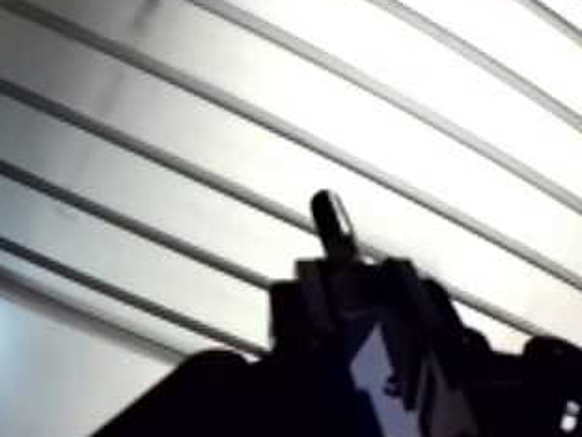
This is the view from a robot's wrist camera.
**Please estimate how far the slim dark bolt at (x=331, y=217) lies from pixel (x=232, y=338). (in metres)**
Close to 0.313 metres.

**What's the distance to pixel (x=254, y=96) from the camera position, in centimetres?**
That's 43.2 centimetres.

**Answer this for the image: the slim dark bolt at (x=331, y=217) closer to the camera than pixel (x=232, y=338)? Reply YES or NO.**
YES.

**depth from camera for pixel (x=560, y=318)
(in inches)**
Close to 20.7 inches.

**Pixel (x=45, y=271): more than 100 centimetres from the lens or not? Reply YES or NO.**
NO.

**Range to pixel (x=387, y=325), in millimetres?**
The depth is 168 millimetres.

